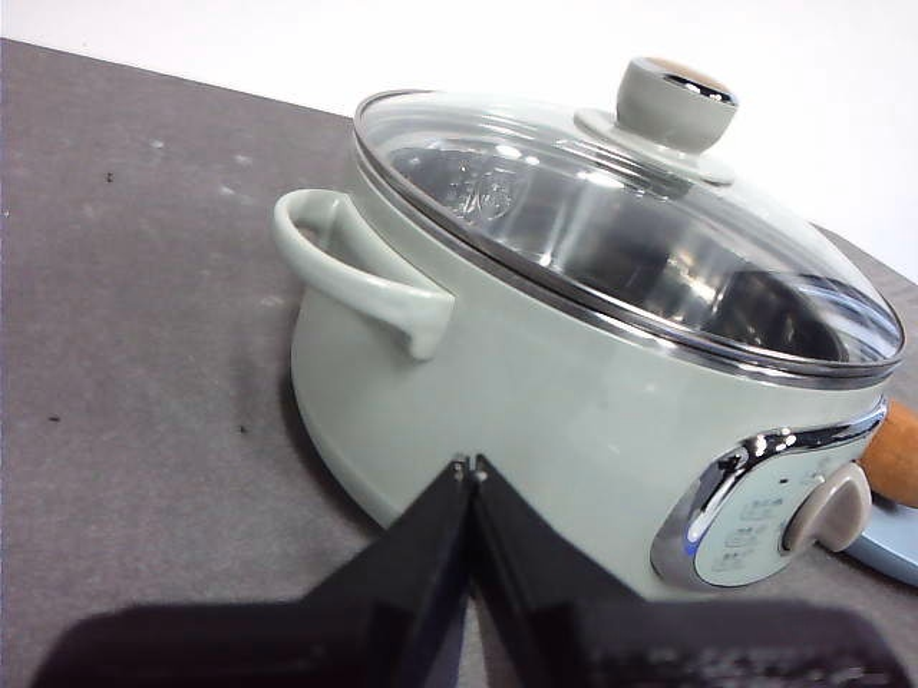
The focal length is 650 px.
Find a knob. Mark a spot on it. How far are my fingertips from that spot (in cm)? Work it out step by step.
Where the fingertips would meet: at (469, 476), depth ≈ 13.3 cm
Knob: at (834, 515), depth ≈ 22.8 cm
Ahead = object depth − fingertip depth = 22.8 − 13.3 = 9.5 cm
Right of the fingertips ≈ 12.7 cm
Down from the fingertips ≈ 3.3 cm
Distance = √(ahead² + right² + down²) = √(9.5² + 12.7² + 3.3²) = 16.2 cm
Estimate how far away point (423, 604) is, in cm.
7.9
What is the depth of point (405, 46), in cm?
74.1
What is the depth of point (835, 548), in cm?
24.0
